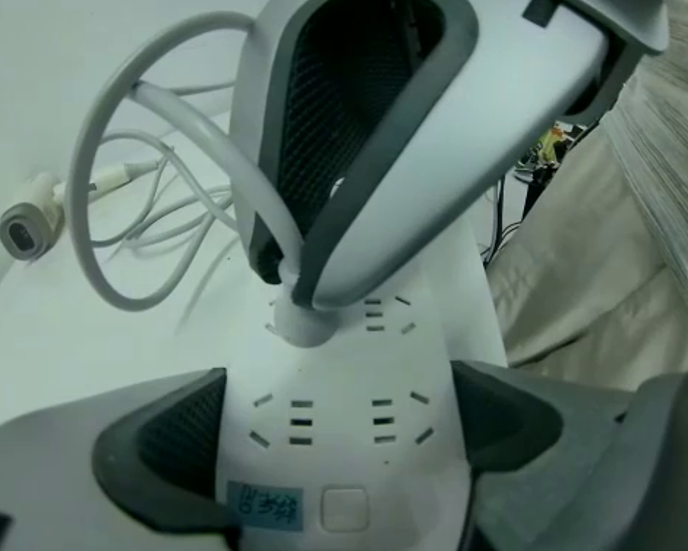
Checking: how far is the point at 441,340 from my camera right now? (in millimetres) A rough figure will do. Digits only.
91
Quick check: how far is the point at 455,352 from the point at 290,251? (in millimetres) A rough figure will do. Digits only.
112
What's the depth of the point at 420,405 in this frame? (in millimetres) A rough figure will do. Digits only.
77
